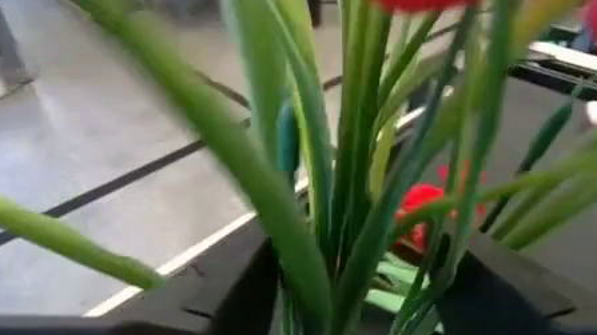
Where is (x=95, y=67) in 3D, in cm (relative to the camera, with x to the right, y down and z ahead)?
(-131.9, -65.3, 285.3)

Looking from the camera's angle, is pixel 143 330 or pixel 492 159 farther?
pixel 492 159

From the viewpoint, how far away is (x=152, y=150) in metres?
2.056

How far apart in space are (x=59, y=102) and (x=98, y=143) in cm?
58.8

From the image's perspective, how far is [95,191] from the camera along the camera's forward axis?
1824 millimetres

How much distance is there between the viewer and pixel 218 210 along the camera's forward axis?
67.77 inches

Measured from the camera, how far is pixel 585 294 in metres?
0.064

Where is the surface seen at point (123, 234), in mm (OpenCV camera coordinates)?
(-645, 246, 1631)

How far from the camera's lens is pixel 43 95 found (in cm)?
254.3

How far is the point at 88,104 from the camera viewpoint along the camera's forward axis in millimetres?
2437

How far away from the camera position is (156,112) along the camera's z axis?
2344 millimetres

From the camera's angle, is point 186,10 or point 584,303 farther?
point 186,10

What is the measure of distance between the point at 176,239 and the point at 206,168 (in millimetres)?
429

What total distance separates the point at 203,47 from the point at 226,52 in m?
0.185

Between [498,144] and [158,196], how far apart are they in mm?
1528

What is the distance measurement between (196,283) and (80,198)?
192.6 cm

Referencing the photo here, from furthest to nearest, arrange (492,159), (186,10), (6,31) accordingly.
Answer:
(186,10) → (6,31) → (492,159)

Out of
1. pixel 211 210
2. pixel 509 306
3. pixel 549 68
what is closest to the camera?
pixel 509 306

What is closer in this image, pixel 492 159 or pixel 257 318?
pixel 257 318

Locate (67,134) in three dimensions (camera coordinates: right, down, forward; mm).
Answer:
(-1148, -167, 2194)

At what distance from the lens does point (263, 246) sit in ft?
0.283

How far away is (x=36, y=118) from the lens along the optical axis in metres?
2.344
